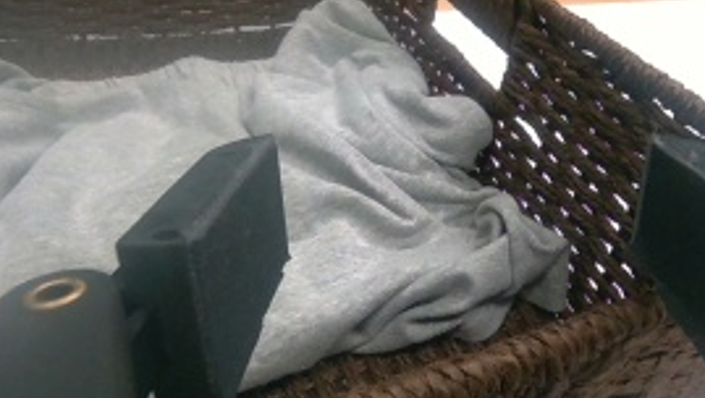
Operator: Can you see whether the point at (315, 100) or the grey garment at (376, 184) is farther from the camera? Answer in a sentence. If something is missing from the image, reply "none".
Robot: When the point at (315, 100) and the grey garment at (376, 184) are compared by camera distance, the farther is the point at (315, 100).
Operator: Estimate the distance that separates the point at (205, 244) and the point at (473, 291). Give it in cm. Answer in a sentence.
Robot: distance from the point at (205, 244) to the point at (473, 291) is roughly 14.6 centimetres
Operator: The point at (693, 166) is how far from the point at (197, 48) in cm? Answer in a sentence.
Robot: Going straight from the point at (197, 48) to the point at (693, 166) covers 37.4 centimetres.
